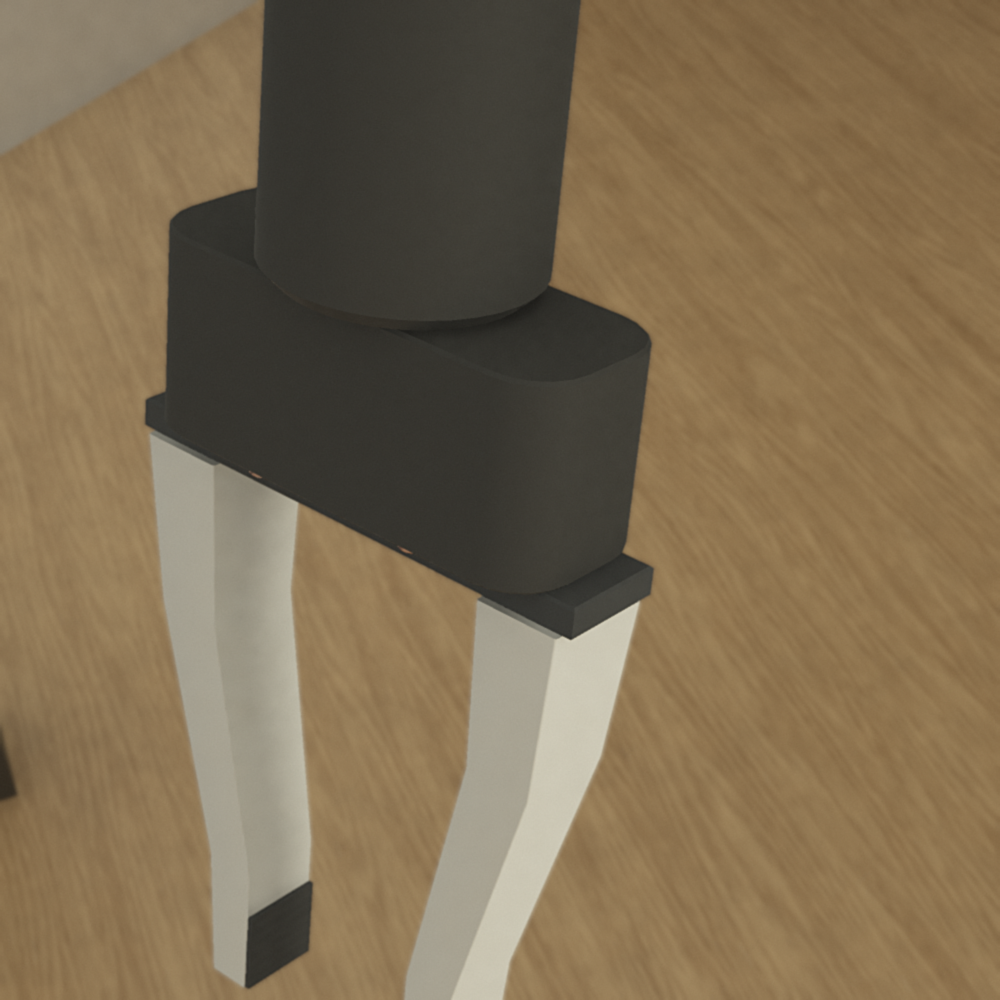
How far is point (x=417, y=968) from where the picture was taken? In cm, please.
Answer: Approx. 42.6 cm
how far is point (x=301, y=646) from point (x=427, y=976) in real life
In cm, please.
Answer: Approx. 176.6 cm
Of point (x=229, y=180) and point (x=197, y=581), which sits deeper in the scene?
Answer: Point (x=229, y=180)
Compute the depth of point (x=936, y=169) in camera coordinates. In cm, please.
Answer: Approx. 277.9 cm
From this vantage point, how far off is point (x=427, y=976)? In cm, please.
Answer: Approx. 42.5 cm
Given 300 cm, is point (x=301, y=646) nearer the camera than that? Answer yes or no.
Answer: Yes
